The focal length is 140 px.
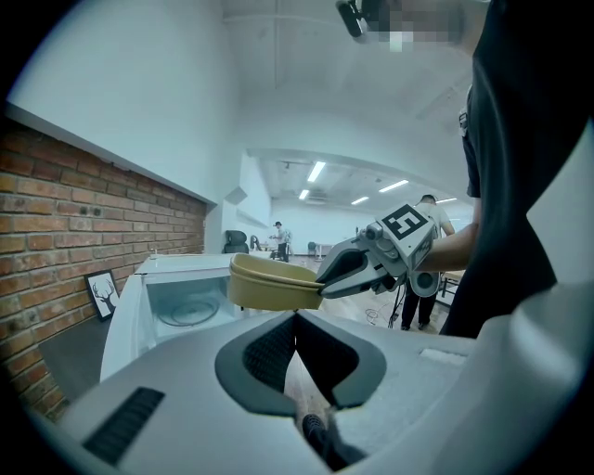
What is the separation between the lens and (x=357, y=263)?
0.746 ft

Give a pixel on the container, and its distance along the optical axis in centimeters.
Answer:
(270, 283), 16.7 centimeters

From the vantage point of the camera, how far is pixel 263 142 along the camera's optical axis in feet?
4.739

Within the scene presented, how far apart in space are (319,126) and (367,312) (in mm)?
2715

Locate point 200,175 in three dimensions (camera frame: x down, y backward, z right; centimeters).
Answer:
(-49.9, -95.1, -76.8)

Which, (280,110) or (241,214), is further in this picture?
(241,214)

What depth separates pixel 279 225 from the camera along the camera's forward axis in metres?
4.749

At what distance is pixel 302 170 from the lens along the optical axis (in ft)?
11.875

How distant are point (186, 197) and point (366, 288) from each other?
1.332 metres

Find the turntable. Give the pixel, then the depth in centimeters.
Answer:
(187, 310), 44.6 centimeters

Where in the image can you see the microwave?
(161,270)

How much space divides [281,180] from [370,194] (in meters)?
3.029

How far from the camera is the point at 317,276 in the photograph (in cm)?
21.8

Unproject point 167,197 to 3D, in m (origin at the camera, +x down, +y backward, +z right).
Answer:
(-0.280, -0.750, -0.891)

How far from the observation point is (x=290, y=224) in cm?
486.2

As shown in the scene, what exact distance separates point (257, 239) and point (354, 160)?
2.798 m

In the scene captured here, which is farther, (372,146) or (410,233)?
(372,146)

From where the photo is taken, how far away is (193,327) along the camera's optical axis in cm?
36.5

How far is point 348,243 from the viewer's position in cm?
23.8

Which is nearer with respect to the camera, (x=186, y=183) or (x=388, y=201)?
(x=186, y=183)
